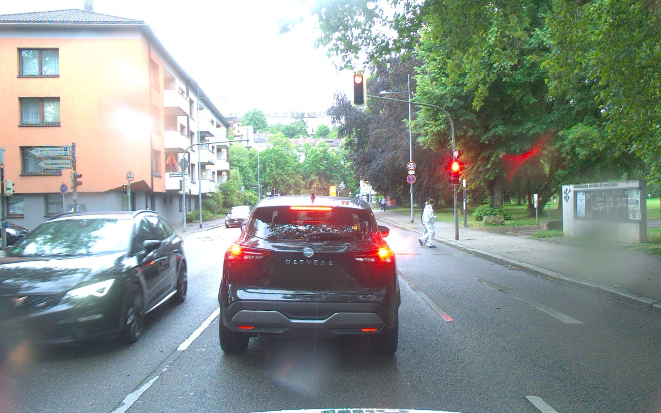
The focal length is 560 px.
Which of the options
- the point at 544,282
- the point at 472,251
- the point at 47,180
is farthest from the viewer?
the point at 47,180

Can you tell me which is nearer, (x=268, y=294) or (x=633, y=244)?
(x=268, y=294)

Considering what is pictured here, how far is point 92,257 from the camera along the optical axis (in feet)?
19.7

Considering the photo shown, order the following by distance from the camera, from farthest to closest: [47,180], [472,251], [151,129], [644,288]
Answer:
[151,129] → [47,180] → [472,251] → [644,288]

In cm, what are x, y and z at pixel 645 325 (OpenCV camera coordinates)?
(408, 153, 733)

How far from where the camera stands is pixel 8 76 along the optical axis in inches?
1290

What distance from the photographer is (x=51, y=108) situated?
1311 inches

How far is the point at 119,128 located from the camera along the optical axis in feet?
109

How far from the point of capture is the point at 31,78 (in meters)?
33.0

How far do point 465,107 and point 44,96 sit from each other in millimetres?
25215

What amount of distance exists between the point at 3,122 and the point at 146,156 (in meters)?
8.30

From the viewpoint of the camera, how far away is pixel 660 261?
41.3 feet

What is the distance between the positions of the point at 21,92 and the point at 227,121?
39.1 metres

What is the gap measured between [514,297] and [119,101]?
29.7 meters

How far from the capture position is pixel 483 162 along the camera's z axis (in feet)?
111

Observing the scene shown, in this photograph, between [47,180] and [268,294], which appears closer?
[268,294]

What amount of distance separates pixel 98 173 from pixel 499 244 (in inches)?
959

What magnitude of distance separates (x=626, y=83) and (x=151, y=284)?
13306 mm

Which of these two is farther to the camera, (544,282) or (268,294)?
(544,282)

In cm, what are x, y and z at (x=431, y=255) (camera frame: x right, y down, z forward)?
(291, 153, 1697)

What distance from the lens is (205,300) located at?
8.97m

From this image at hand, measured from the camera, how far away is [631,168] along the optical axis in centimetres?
3705

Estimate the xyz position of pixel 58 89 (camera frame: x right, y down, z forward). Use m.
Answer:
(-16.49, -6.43, 32.97)
